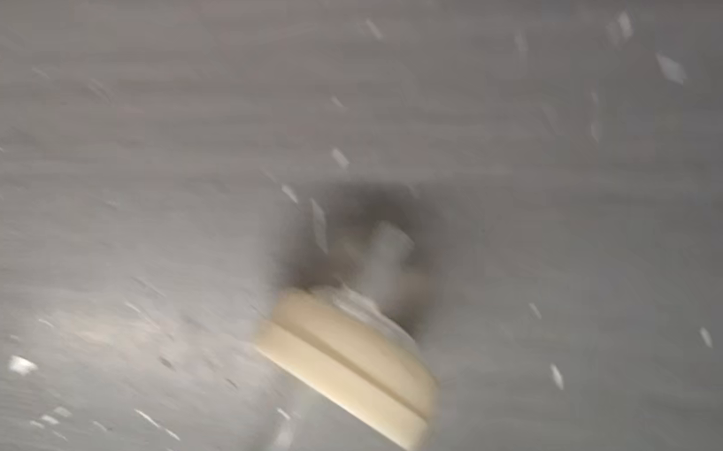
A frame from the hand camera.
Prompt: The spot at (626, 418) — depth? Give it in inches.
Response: 9.4

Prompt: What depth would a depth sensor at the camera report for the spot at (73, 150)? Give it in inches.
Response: 8.6

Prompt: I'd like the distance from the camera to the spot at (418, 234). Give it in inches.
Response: 8.8

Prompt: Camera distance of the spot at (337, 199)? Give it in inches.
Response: 8.7

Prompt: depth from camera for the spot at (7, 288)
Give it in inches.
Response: 9.3

